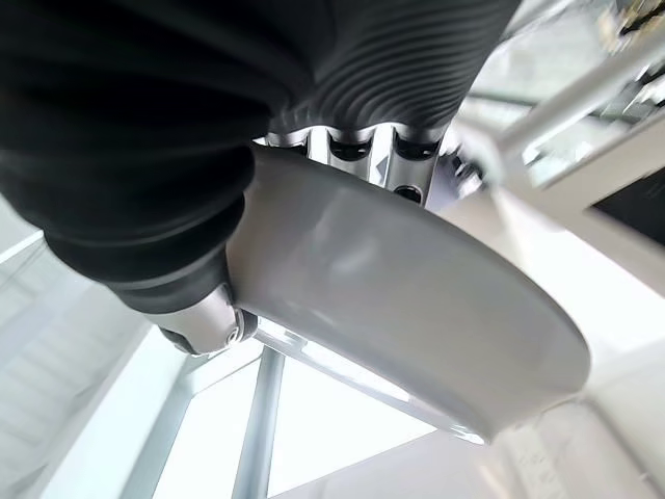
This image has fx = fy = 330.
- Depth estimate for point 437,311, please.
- Approximately 8.5 centimetres.
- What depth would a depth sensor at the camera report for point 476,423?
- Approximately 9.7 centimetres.
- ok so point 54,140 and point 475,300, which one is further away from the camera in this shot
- Point 475,300.
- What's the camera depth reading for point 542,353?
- Approximately 8.9 centimetres.
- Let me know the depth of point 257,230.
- Approximately 9.0 centimetres.
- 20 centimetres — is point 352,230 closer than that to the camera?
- Yes.
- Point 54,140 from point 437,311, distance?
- Approximately 8.3 centimetres.
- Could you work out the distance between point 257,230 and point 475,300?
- Approximately 6.0 centimetres.
